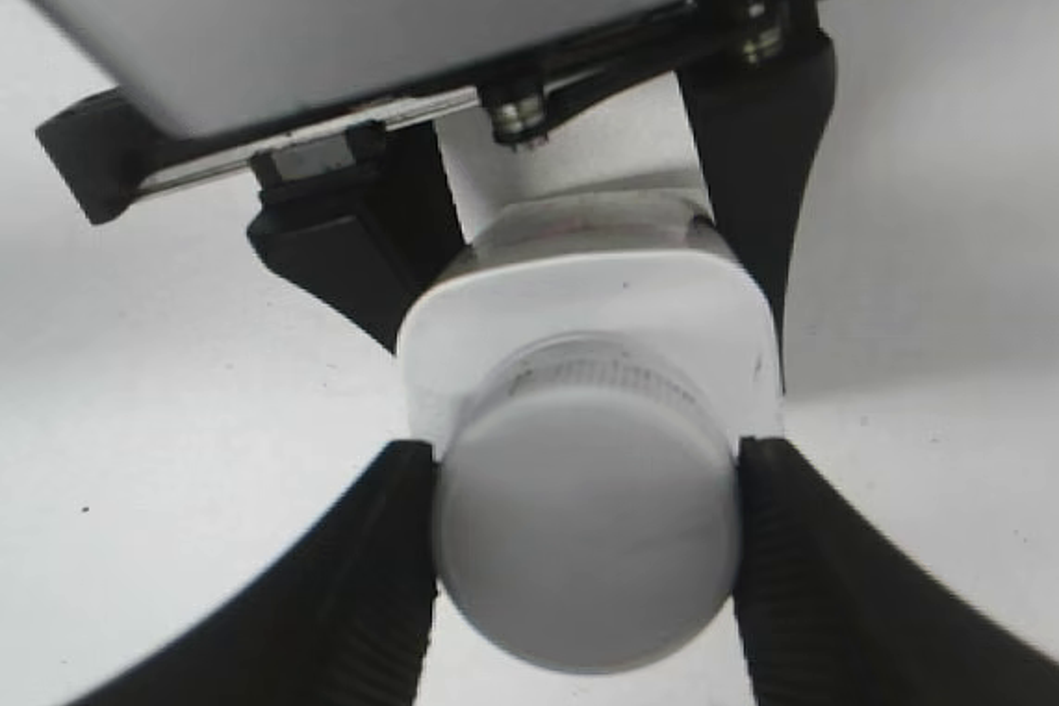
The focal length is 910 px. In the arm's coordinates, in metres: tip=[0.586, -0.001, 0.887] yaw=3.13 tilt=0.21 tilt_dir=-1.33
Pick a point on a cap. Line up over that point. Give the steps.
Cap: pixel (585, 529)
Going straight down, the gripper lands at: (589, 508)
Gap right in the image ≈ 0.000 m
Gap up in the image ≈ 0.003 m
Image right, in the arm's axes = (cos(yaw), sin(yaw)) = (cos(3.13), sin(3.13)) = (-1.000, 0.012)
Image up, in the arm's axes = (-sin(yaw), cos(yaw)) = (-0.012, -1.000)
Move = gap right × image right + gap up × image up = 0.000 × (-1.000, 0.012) + 0.003 × (-0.012, -1.000) = (0.000, -0.003) m
Goal = tip + move = (0.586, -0.001) + (0.000, -0.003) = (0.586, -0.004) m
Length of the move = √(0.000² + (-0.003)²) = 0.003 m
Lined up before the move (within 0.02 m)? 0.003 < 0.02, so yes
